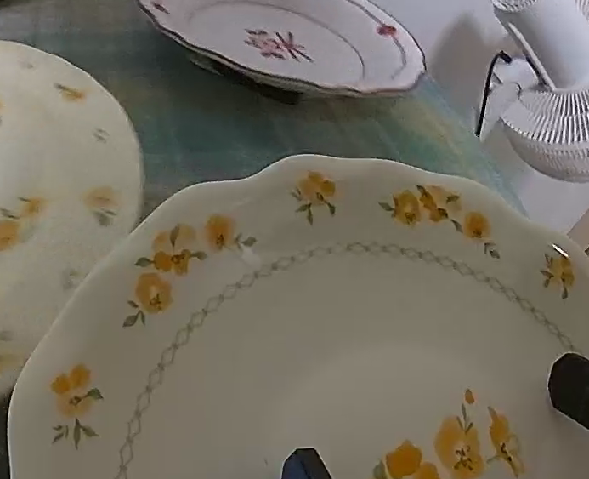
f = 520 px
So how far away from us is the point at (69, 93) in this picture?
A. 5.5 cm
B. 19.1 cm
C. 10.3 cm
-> B
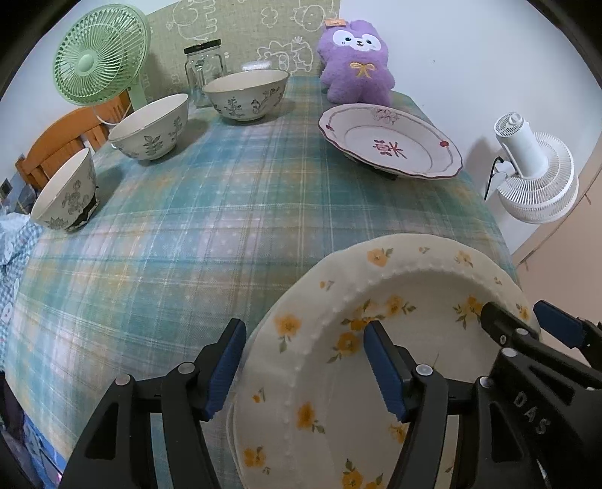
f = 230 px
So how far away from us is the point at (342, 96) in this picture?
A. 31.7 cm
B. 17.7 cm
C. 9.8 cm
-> A
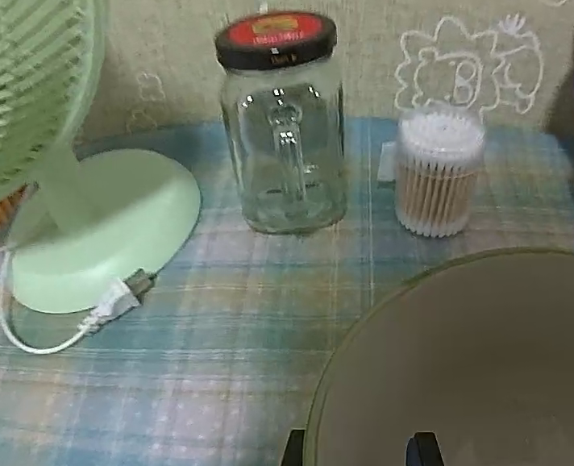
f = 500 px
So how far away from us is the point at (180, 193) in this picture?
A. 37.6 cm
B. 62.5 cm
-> A
